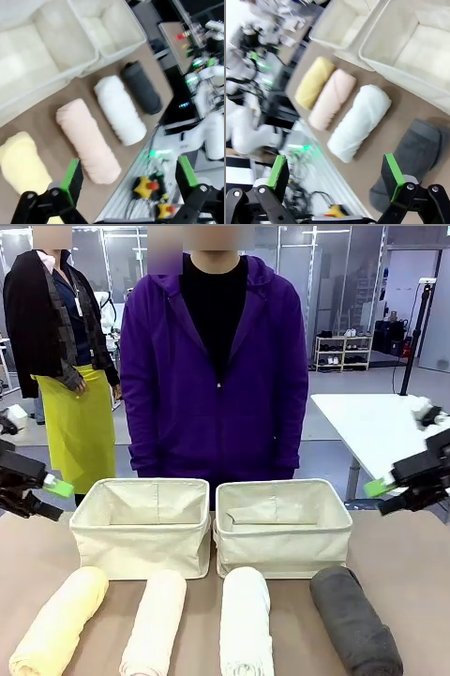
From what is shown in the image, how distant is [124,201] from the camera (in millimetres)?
654

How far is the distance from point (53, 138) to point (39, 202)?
0.984ft

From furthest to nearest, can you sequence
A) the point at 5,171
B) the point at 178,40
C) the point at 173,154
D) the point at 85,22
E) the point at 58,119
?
the point at 178,40
the point at 173,154
the point at 85,22
the point at 58,119
the point at 5,171

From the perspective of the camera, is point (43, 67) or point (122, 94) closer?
point (43, 67)

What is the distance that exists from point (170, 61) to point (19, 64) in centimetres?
194.9

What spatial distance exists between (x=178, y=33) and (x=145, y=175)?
196.6 cm

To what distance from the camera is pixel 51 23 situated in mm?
367

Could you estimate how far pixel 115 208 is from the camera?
607mm

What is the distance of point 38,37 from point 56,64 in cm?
9.5

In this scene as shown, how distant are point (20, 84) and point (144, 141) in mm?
461

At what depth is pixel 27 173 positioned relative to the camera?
24.8cm

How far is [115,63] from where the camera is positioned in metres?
0.62

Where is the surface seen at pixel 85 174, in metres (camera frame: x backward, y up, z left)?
(-0.403, -0.157, 0.069)

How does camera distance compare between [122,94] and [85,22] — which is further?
[85,22]

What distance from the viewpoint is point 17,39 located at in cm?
35.2

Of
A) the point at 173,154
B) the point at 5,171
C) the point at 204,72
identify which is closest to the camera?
the point at 5,171

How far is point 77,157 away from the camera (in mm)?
402

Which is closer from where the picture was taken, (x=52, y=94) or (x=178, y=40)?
(x=52, y=94)

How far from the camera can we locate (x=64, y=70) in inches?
16.34

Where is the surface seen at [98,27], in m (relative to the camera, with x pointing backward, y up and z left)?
(-0.597, 0.326, 0.058)

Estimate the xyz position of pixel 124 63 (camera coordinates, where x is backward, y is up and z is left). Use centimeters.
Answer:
(-66.1, 19.7, -5.0)

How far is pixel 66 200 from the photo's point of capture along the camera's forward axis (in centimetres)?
8.8

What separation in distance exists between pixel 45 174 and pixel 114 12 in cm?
59.3
